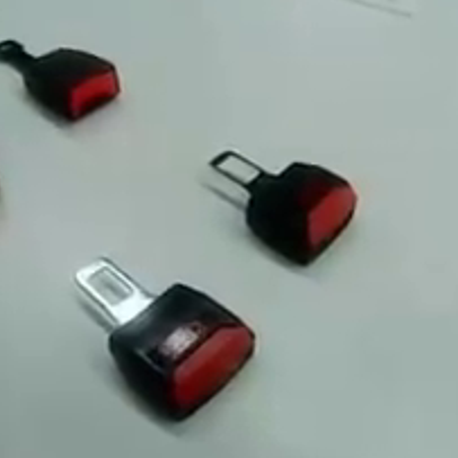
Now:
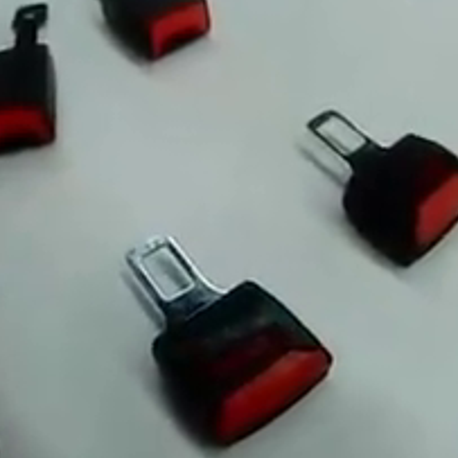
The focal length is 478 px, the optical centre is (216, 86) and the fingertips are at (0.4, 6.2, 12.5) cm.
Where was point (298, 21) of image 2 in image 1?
[195, 80]
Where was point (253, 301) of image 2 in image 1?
[184, 298]
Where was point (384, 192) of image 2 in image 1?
[279, 210]
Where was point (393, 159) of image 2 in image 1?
[284, 183]
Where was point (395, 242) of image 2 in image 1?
[294, 247]
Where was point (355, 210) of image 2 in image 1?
[257, 226]
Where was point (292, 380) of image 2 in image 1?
[226, 355]
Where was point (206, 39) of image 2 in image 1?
[117, 101]
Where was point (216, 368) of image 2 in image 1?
[164, 351]
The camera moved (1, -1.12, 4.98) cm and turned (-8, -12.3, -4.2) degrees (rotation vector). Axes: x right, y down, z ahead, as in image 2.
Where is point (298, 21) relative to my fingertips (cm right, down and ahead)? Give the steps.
In image 1: (195, 80)
Lens distortion: small
Without the rotation = (195, 80) rotated by (8, 12.3, 4.2) degrees = (302, 14)
Disparity in y = 14 - 21 = -7 px, too small to triangulate
Estimated depth ~ 33.9 cm
Right of the camera = (x - centre x) * depth / focal length = (298 - 216) * 33.9 / 478 = 5.8 cm
Down from the camera = (y - centre y) * depth / focal length = (21 - 86) * 33.9 / 478 = -4.6 cm
Offset = (right, down, depth) - fingertips = (5.8, -4.6, 33.9) - (0.4, 6.2, 12.5) = (5.4, -10.8, 21.4) cm
If I closed now, would that point be between the fingertips? no
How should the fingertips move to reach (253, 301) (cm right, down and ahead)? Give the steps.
In image 1: (184, 298)
Lens distortion: large, but it has little effect on this depth
Without the rotation = (184, 298) rotated by (8, 12.3, 4.2) degrees = (274, 224)
Disparity in y = 224 - 301 = -77 px
Pixels from centre = 224 - 86 = 138 px
Depth = (focal length * move down - pixels from centre * move ahead) / disparity = (478 * (-1.12) - 138 * 4.98) / (-77) = (-535.36 - 687.24) / (-77) = -1222.6 / (-77) = 15.9 cm
Right of the camera ~ 1.3 cm
Down from the camera ~ 7.7 cm
Offset = (right, down, depth) - fingertips = (1.3, 7.7, 15.9) - (0.4, 6.2, 12.5) = (0.9, 1.5, 3.4) cm
If I closed now, would that point be between the fingertips? no
